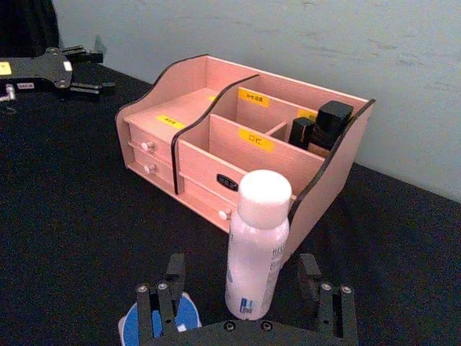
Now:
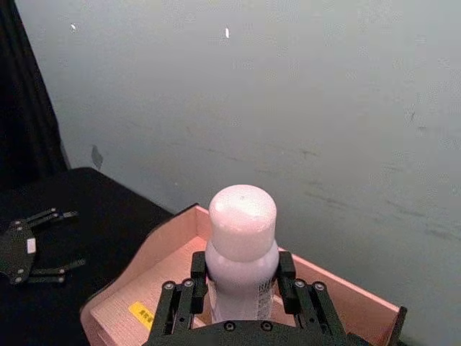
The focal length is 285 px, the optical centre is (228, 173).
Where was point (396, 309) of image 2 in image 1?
[366, 101]
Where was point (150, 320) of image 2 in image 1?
[174, 122]
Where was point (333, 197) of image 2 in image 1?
[325, 44]
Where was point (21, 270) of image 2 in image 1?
[63, 80]
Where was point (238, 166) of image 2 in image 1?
[243, 30]
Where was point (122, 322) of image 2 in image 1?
[151, 123]
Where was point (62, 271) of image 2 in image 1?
[96, 87]
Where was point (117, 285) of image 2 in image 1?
[143, 104]
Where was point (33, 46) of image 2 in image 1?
out of view
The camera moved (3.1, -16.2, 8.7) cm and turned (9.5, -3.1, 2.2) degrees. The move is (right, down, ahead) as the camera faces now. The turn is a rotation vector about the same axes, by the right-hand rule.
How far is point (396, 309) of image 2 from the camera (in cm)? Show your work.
Same point in image 1: (366, 101)
Lens distortion: small
With the camera's turn undone = (366, 101) rotated by (-9.5, 3.1, -2.2) degrees = (379, 143)
Disparity in y = 143 - 309 = -166 px
Pixels from centre = 143 - 173 = -30 px
Depth = (focal length * move down - pixels from centre * move ahead) / disparity = (285 * (-16.2) - (-30) * 8.7) / (-166) = (-4617 - (-261)) / (-166) = -4356 / (-166) = 26.2 cm
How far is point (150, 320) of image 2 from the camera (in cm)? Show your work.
Same point in image 1: (174, 122)
Lens distortion: small
With the camera's turn undone = (174, 122) rotated by (-9.5, 3.1, -2.2) degrees = (190, 172)
Disparity in y = 172 - 320 = -148 px
Pixels from centre = 172 - 173 = -1 px
Depth = (focal length * move down - pixels from centre * move ahead) / disparity = (285 * (-16.2) - (-1) * 8.7) / (-148) = (-4617 - (-8.7)) / (-148) = -4608.3 / (-148) = 31.1 cm
